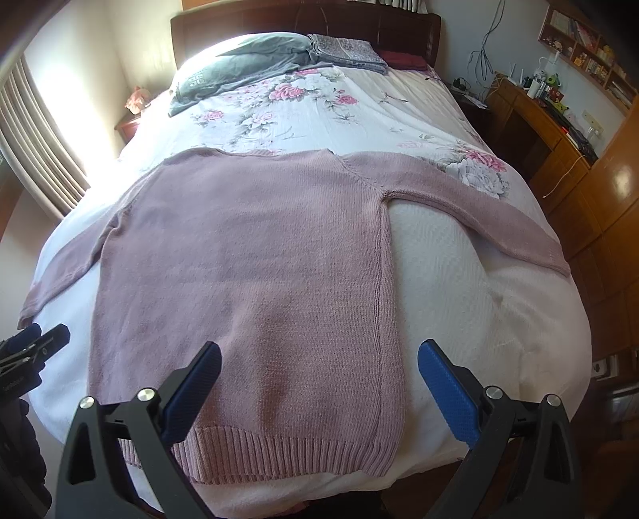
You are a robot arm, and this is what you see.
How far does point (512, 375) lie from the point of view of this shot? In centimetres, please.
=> 21.6 cm
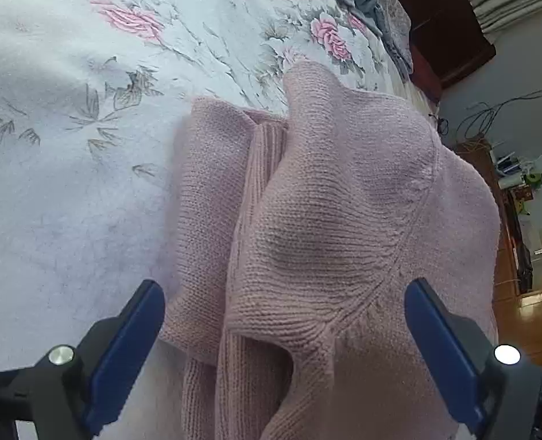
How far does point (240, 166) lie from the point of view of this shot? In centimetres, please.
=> 21.1 cm
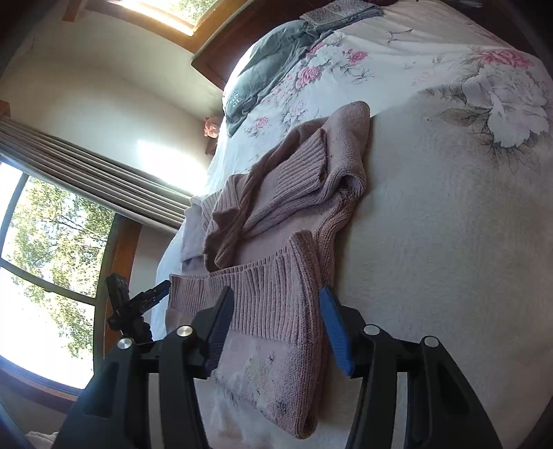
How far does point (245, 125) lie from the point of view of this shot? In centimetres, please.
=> 95.2 cm
